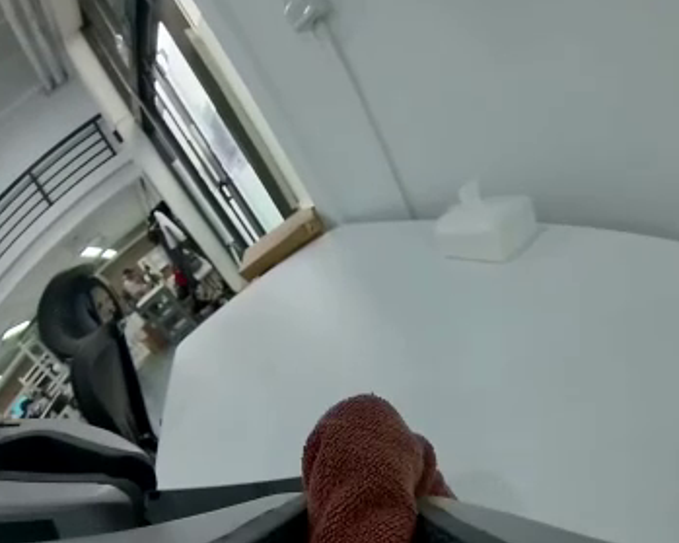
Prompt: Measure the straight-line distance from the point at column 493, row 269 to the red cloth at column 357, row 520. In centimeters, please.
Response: About 31.3 cm.

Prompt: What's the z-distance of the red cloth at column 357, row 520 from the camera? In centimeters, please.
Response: About 6.3 cm.

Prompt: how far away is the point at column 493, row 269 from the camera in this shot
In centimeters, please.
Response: About 31.6 cm.

